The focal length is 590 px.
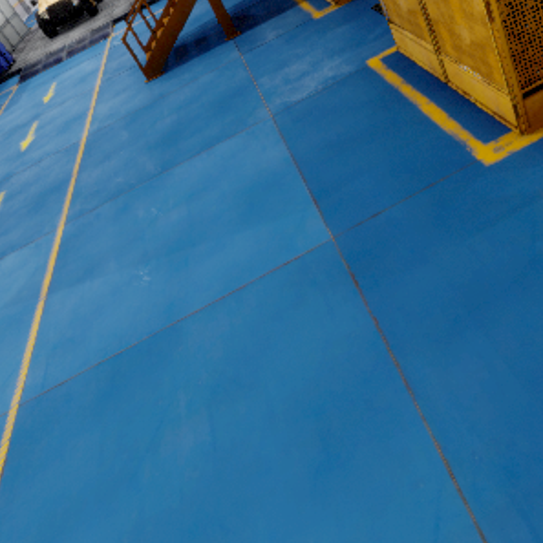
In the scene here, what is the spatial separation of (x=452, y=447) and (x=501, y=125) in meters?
4.07

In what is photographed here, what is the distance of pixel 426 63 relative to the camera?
836 cm

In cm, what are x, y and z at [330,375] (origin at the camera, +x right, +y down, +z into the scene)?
(54, 88, 530)

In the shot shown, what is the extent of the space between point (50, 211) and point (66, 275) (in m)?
2.69

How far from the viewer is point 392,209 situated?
256 inches

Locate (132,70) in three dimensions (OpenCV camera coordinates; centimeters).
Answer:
(-389, -575, 1636)

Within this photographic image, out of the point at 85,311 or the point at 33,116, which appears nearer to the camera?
the point at 85,311

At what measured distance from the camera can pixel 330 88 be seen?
31.4 feet

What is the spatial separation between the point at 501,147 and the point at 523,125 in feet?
1.12

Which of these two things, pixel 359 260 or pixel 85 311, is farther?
pixel 85 311

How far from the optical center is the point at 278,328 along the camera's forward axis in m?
6.04

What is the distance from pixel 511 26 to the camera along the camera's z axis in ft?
18.1

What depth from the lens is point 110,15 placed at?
24055mm

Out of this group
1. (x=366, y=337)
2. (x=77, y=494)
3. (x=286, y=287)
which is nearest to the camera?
(x=366, y=337)

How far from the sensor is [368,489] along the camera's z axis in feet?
14.5

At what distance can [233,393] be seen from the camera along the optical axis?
225 inches

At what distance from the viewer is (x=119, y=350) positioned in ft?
23.2

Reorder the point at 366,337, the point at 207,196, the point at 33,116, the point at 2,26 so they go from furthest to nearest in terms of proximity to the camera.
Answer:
1. the point at 2,26
2. the point at 33,116
3. the point at 207,196
4. the point at 366,337

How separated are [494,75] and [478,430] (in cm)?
398

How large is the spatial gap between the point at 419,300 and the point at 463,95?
3596mm

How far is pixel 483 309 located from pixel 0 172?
12827 millimetres

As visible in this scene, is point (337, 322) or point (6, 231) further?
point (6, 231)

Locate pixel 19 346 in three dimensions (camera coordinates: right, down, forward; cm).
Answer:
(-320, 89, 816)
